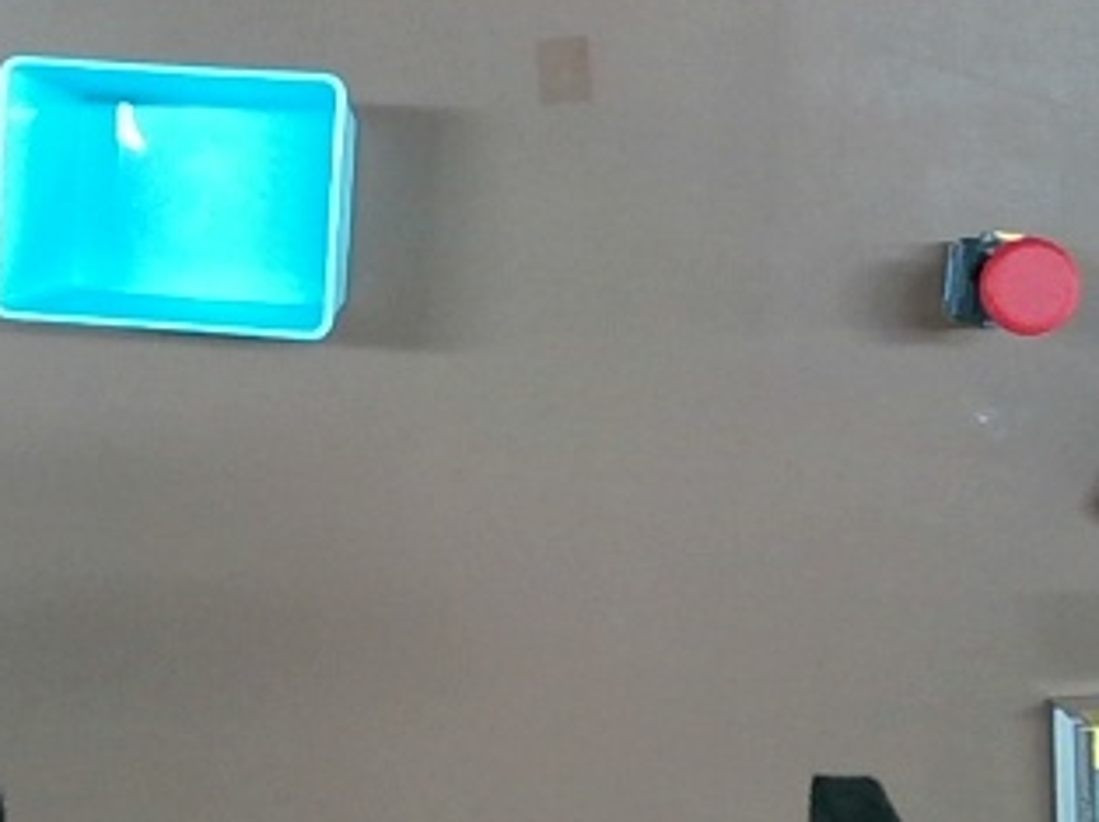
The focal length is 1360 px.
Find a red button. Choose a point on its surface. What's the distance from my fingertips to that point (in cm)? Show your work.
Where the fingertips would meet: at (415, 814), depth ≈ 16.4 cm
Red button: at (1030, 278), depth ≈ 53.3 cm
Ahead = object depth − fingertip depth = 53.3 − 16.4 = 36.9 cm
Right of the fingertips ≈ 21.9 cm
Down from the fingertips ≈ -7.2 cm
Total distance = √(ahead² + right² + down²) = √(36.9² + 21.9² + (-7.2)²) = 43.5 cm
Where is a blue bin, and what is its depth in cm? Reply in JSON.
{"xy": [166, 197], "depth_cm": 62.2}
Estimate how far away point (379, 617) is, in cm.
62.6
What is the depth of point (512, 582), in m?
0.623
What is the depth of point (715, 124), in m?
0.610
